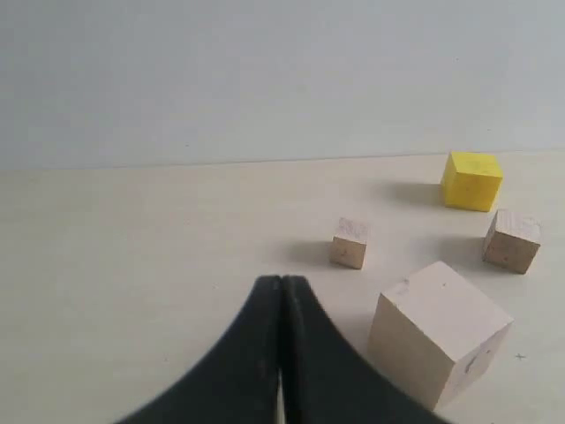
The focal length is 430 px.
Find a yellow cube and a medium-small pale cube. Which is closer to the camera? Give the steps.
Yellow cube: pixel (471, 180), depth ≈ 59.5 cm
Medium-small pale cube: pixel (348, 247), depth ≈ 50.4 cm
Compare the depths: 50.4 < 59.5
Closer to the camera: medium-small pale cube
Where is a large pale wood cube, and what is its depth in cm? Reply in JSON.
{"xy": [438, 331], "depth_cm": 35.4}
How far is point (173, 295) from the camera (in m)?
0.473
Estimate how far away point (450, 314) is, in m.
0.369
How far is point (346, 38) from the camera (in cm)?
60.8
